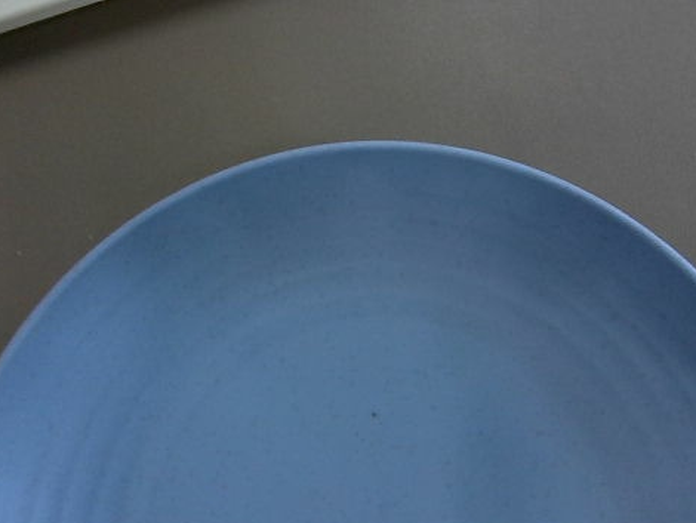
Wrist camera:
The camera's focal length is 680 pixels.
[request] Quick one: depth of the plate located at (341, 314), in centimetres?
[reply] It's about 20.4 centimetres away.
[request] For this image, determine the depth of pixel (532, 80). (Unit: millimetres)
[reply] Around 218 millimetres.
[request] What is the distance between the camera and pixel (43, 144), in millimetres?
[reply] Estimated at 230 millimetres.
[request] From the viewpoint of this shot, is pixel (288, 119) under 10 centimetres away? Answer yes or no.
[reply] No.
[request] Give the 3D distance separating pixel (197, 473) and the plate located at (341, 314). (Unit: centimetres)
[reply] They're about 6.0 centimetres apart.
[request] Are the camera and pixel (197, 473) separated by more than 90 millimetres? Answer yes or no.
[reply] Yes.
